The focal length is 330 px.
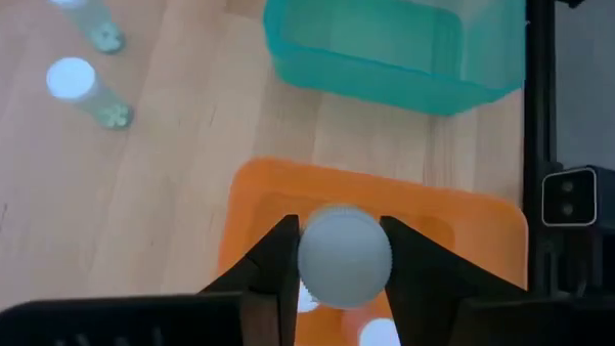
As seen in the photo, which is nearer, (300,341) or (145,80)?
(300,341)

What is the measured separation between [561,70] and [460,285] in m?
0.373

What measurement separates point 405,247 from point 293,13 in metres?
0.273

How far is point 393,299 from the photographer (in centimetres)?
9.0

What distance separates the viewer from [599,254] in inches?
9.23

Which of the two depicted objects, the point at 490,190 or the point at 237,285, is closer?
the point at 237,285

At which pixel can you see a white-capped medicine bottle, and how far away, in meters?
[344,258], 0.090 meters

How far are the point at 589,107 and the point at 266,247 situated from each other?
0.391 metres

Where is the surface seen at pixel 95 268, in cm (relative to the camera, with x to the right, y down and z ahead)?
(-15.0, 6.8, 23.2)

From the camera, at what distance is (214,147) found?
0.263 meters

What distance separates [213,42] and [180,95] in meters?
0.056

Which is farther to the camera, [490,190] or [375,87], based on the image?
[490,190]

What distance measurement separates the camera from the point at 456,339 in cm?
5.9

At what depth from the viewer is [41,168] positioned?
9.53 inches

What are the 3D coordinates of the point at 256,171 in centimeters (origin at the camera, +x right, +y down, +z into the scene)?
(-3.9, -0.1, 25.1)

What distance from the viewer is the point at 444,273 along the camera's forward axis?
0.221 ft

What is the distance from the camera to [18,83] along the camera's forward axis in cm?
25.4

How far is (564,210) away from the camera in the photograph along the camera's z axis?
0.826 feet
